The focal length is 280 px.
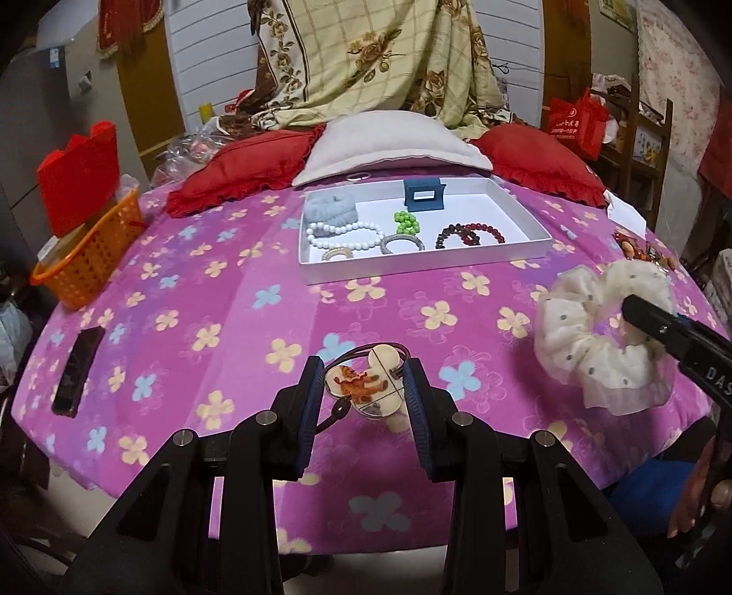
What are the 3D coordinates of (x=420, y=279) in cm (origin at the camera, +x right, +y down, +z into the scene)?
(7.0, -2.4, 32.9)

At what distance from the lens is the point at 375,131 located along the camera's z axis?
53.3 centimetres

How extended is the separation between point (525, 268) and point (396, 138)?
0.382 meters

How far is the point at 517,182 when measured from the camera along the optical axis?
1.698 feet

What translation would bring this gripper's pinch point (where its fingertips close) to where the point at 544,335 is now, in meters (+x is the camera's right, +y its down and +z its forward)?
(0.118, -0.012, 0.023)

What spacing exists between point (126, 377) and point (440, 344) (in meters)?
0.374

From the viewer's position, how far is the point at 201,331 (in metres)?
0.298

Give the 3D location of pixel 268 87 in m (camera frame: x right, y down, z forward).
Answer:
(-0.367, -0.835, 0.831)

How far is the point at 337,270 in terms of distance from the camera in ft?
1.062

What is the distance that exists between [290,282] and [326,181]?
0.318m

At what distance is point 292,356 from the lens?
26.8cm

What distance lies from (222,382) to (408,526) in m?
0.214

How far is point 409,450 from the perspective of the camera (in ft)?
0.644

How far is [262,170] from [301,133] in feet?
0.497

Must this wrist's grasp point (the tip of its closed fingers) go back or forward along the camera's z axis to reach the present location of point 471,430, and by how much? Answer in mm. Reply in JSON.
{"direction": "back", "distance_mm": 63}

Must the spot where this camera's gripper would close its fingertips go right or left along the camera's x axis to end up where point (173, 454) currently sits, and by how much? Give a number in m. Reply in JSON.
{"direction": "left", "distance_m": 0.049}

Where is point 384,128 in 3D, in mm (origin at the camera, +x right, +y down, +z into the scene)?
(48, -372, 533)

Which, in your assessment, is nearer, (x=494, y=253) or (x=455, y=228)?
(x=494, y=253)

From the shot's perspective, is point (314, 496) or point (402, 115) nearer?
point (314, 496)

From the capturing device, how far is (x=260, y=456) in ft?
0.196

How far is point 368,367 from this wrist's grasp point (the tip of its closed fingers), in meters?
0.007

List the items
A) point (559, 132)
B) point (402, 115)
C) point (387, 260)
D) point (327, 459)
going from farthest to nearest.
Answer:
point (559, 132)
point (402, 115)
point (387, 260)
point (327, 459)

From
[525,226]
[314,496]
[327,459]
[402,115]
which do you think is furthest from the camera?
[402,115]

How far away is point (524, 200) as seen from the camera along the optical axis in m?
0.444

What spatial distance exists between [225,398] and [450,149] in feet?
1.960

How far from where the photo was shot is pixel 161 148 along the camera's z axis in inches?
39.70

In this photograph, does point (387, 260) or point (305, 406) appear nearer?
point (305, 406)
